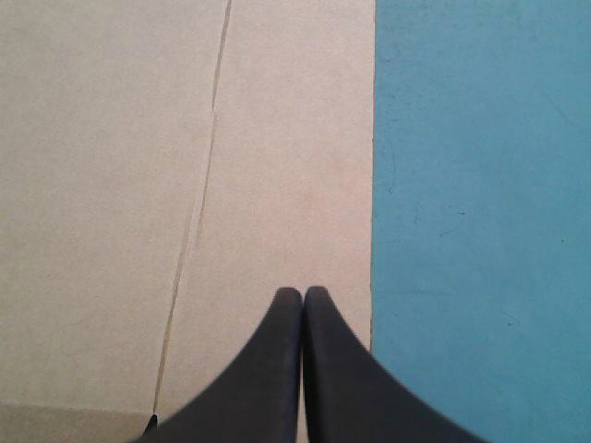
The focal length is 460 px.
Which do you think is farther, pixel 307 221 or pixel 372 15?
pixel 372 15

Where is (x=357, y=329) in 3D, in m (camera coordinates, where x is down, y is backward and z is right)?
(0.067, -0.236, 0.033)

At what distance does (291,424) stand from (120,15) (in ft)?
1.00

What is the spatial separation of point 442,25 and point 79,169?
0.26 meters

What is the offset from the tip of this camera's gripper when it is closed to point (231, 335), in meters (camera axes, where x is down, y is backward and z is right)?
(0.035, -0.106, -0.033)

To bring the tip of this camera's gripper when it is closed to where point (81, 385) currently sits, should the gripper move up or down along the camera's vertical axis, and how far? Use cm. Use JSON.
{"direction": "down", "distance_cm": 5.4}

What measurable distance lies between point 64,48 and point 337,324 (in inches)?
10.72

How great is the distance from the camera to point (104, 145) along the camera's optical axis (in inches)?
10.35

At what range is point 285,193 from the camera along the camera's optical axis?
0.26 m

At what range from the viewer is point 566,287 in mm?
253

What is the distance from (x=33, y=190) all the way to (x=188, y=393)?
0.14 metres

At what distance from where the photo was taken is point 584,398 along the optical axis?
0.759 feet

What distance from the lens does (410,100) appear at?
297 millimetres

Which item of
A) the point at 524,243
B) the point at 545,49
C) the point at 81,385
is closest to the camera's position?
the point at 81,385

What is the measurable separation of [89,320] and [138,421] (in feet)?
0.17

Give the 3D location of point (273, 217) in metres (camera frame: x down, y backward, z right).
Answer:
(0.010, -0.256, -0.012)

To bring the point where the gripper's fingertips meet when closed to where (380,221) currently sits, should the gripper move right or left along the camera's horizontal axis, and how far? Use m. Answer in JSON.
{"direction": "right", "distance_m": 0.048}

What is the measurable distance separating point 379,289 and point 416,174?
2.95 inches

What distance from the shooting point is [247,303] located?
23.5 centimetres

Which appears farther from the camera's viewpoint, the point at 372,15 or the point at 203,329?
the point at 372,15

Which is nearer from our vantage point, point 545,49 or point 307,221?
point 307,221

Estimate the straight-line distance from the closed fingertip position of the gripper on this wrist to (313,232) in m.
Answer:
0.13

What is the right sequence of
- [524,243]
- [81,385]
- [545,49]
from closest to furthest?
[81,385] < [524,243] < [545,49]

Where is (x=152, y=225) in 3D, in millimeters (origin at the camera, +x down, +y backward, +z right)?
(14, -247, -77)

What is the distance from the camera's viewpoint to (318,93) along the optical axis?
0.29 m

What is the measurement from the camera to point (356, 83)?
299 mm

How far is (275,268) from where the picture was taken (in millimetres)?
244
